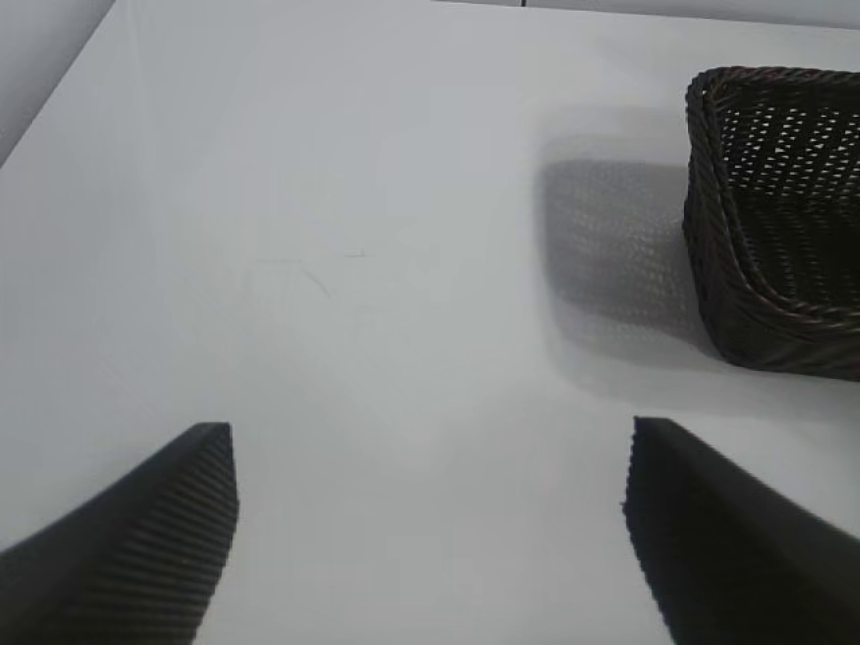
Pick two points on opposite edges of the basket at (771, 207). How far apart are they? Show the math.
Real span ~ 18.9 cm
Edge pixels: (771, 67), (771, 370)
Span in pixels = 370 - 67 = 303 px
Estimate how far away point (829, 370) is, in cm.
40.3
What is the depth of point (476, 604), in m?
0.330
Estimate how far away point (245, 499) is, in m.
0.355
